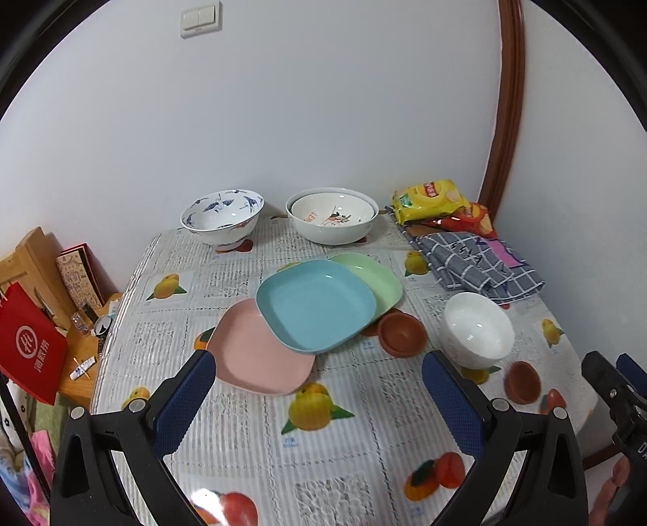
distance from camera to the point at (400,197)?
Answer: 22.0 inches
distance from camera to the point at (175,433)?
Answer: 2.6 inches
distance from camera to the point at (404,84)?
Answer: 16.9 inches
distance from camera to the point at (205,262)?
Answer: 18.3 inches
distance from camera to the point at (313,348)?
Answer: 11.5 inches
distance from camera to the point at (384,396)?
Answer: 11.2 inches
